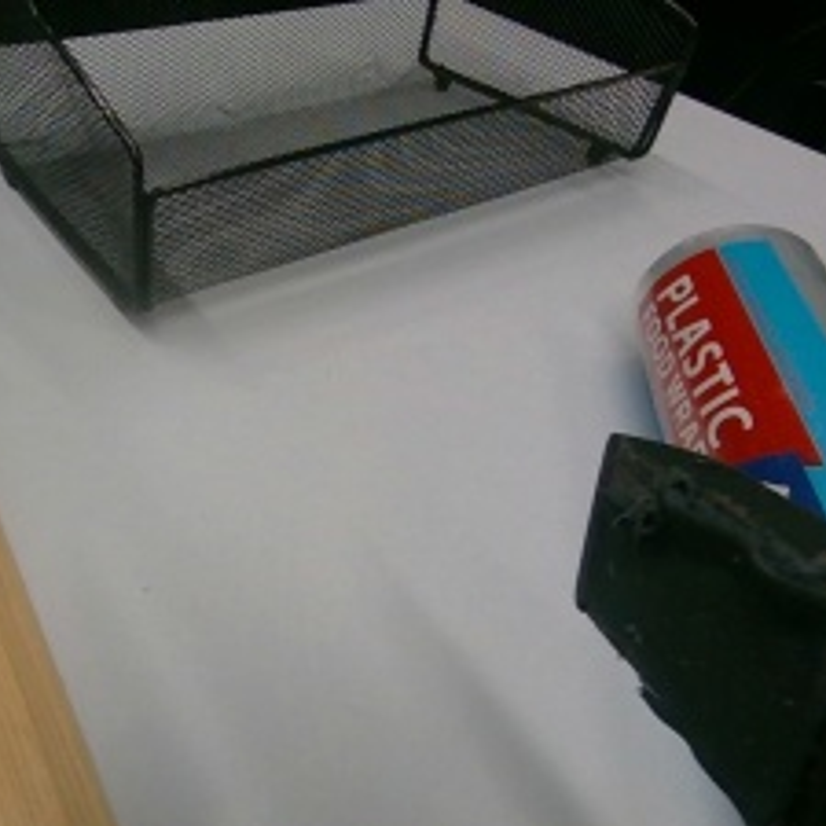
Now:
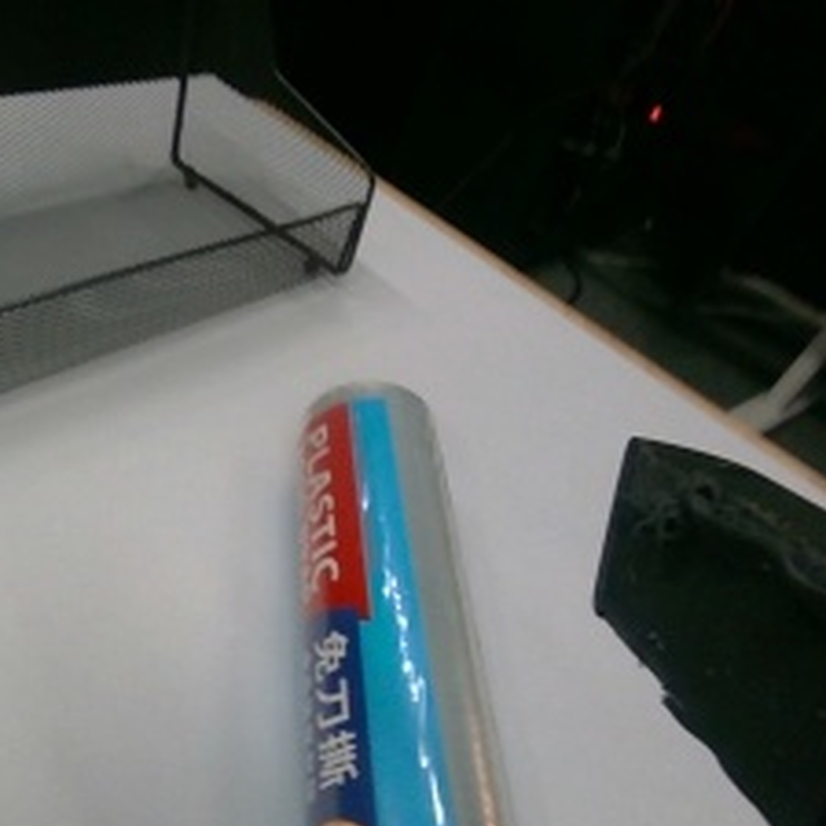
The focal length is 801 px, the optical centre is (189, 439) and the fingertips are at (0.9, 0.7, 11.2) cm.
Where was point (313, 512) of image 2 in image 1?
[690, 366]
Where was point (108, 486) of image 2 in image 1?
[405, 360]
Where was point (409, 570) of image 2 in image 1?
out of view
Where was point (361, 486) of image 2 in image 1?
[761, 326]
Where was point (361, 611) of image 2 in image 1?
[805, 456]
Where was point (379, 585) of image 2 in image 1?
[821, 428]
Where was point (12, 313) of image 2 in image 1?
[302, 164]
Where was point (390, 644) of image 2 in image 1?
out of view
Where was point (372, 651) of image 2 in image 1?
out of view
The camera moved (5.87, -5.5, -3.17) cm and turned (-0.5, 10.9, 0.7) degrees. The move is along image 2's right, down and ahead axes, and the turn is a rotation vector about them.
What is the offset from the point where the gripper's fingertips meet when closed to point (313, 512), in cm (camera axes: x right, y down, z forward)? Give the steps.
Match in image 1: (690, 366)
Lens distortion: small
Without the rotation = (690, 366) rotated by (0.5, -10.9, -0.7) degrees = (498, 361)
Disparity in x = 498 − 313 = 185 px
Pixels from centre = 498 − 189 = 309 px
Depth = (focal length × move right − pixels from centre × move ahead) / disparity = (801 × 5.87 − 309 × (-3.17)) / 185 = (4701.87 − (-979.53)) / 185 = 5681.4 / 185 = 30.7 cm
Right of the camera = (x − centre x) × depth / focal length = (313 − 189) × 30.7 / 801 = 4.8 cm
Down from the camera = (y − centre y) × depth / focal length = (512 − 439) × 30.7 / 801 = 2.8 cm
From the fingertips = (right, down, depth) − fingertips = (4.8, 2.8, 30.7) − (0.9, 0.7, 11.2) = (3.9, 2.1, 19.5) cm
Would the fingertips close on that exact spot? no
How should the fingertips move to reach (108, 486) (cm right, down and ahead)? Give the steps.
Match in image 1: (405, 360)
Lens distortion: small
Without the rotation = (405, 360) rotated by (0.5, -10.9, -0.7) degrees = (247, 354)
Disparity in x = 247 − 108 = 139 px
Pixels from centre = 247 − 189 = 58 px
Depth = (focal length × move right − pixels from centre × move ahead) / disparity = (801 × 5.87 − 58 × (-3.17)) / 139 = (4701.87 − (-183.86)) / 139 = 4885.73 / 139 = 35.1 cm
Right of the camera = (x − centre x) × depth / focal length = (108 − 189) × 35.1 / 801 = -3.5 cm
Down from the camera = (y − centre y) × depth / focal length = (486 − 439) × 35.1 / 801 = 2.1 cm
From the fingertips = (right, down, depth) − fingertips = (-3.5, 2.1, 35.1) − (0.9, 0.7, 11.2) = (-4.4, 1.4, 23.9) cm
Would the fingertips close on that exact spot? no
